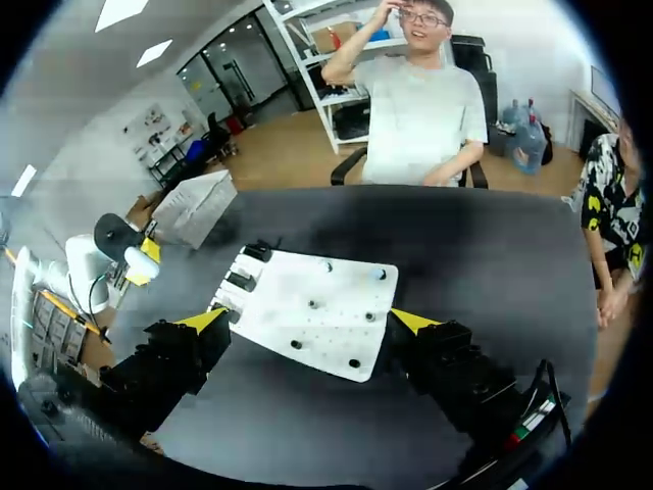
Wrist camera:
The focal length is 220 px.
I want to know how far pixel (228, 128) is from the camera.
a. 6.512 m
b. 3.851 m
b. 3.851 m
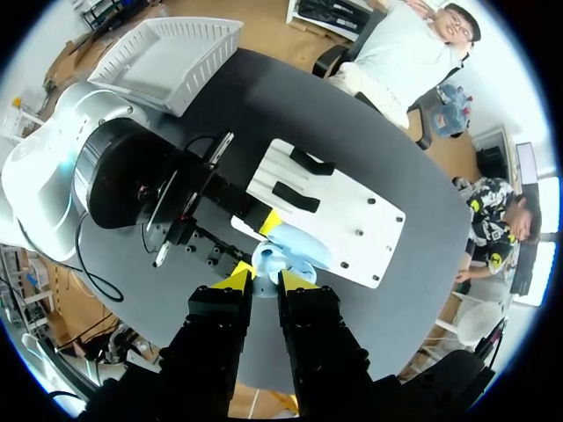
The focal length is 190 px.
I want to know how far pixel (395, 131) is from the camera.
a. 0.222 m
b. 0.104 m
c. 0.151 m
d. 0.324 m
d. 0.324 m
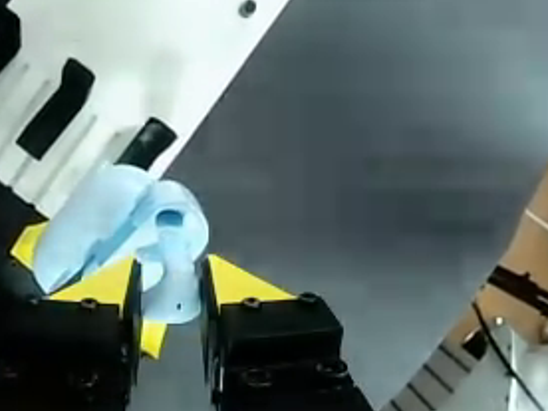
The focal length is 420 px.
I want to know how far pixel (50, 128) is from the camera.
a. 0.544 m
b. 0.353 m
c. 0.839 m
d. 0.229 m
d. 0.229 m
